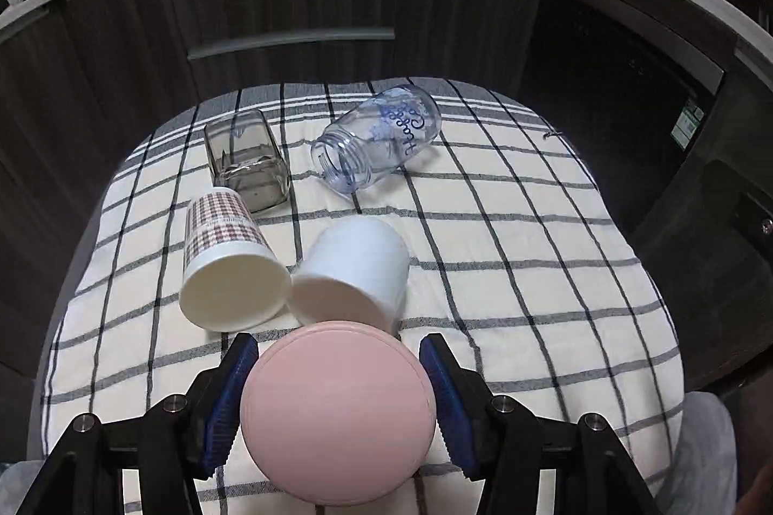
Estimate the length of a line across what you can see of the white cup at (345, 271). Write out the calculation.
Real span ≈ 6.6 cm
Edges: (299, 265), (407, 279)
Apparent span = √((407 − 299)² + (279 − 265)²) = 109 px
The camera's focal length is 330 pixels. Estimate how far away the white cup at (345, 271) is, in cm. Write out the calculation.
Depth = focal length × real span / apparent span = 330 × 6.6 / 109 = 20.0 cm
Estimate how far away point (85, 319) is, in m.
0.23
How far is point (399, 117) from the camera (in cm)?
27.0
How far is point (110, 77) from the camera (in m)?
0.77
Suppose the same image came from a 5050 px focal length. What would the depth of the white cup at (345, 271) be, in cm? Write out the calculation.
Depth = focal length × real span / apparent span = 5050 × 6.6 / 109 = 305.8 cm
